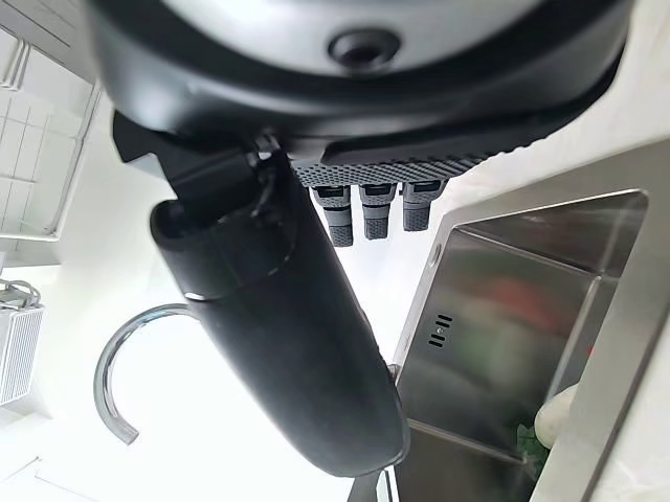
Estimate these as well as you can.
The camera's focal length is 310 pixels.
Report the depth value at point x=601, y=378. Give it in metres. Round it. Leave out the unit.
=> 0.12
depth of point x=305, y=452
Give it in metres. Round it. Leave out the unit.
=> 0.08
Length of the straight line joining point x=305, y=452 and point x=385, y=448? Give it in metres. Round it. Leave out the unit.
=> 0.02
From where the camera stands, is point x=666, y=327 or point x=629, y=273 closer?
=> point x=666, y=327
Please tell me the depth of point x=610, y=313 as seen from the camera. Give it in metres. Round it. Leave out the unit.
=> 0.12
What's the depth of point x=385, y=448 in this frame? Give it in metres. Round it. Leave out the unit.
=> 0.08
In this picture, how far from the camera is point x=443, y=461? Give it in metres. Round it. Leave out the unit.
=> 0.40
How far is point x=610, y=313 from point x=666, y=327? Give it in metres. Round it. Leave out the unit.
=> 0.02
